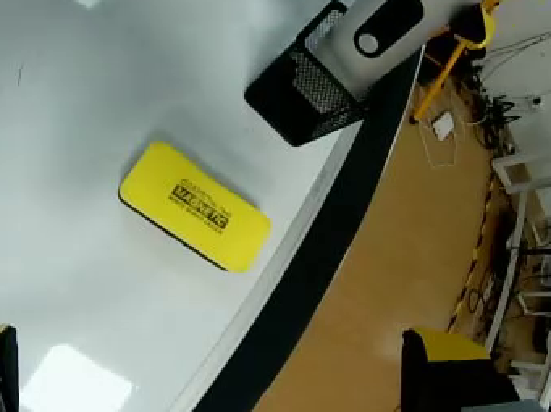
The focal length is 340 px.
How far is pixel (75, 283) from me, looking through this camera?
It's about 21 cm away.

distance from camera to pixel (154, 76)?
Estimated at 25 cm.

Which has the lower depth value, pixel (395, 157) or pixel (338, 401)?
It looks like pixel (338, 401) is nearer.

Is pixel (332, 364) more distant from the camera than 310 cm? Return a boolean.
false

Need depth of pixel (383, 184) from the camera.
About 151 cm from the camera.

